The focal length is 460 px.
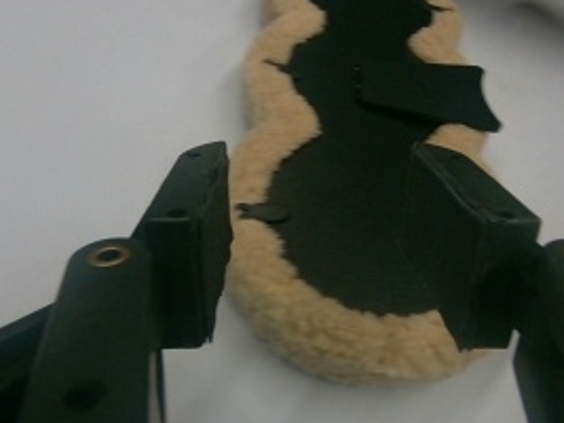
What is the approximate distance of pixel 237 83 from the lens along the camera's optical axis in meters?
0.261

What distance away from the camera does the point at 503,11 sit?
365 mm

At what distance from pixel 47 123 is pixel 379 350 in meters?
0.183

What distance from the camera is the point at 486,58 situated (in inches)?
12.60

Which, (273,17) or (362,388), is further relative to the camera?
(273,17)

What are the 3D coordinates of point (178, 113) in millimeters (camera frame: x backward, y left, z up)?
(-239, 54, 51)

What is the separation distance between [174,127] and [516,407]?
19.6 cm

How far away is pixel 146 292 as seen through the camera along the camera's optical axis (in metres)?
0.069

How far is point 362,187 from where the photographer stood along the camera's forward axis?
19.4cm

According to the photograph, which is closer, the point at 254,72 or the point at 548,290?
the point at 548,290

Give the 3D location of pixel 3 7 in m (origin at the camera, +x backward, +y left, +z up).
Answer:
(-0.266, 0.163, 0.119)

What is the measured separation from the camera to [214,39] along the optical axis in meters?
0.281

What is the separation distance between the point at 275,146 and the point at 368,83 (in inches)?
2.68

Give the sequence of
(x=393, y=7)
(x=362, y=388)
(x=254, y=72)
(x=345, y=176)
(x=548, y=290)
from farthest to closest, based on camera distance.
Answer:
(x=393, y=7), (x=254, y=72), (x=345, y=176), (x=362, y=388), (x=548, y=290)

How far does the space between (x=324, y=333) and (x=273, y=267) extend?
0.029 metres

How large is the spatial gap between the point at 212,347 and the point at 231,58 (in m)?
0.175

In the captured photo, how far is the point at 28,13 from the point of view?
0.875ft

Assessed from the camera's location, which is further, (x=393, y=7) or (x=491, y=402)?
(x=393, y=7)

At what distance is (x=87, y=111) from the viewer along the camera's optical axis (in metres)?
0.230

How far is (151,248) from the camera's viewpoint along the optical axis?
8.1 cm

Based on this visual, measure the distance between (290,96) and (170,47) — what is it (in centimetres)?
9.6

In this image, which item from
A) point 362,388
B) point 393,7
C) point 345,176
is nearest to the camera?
point 362,388

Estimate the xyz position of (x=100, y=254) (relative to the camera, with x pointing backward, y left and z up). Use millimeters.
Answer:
(-78, 31, -7)
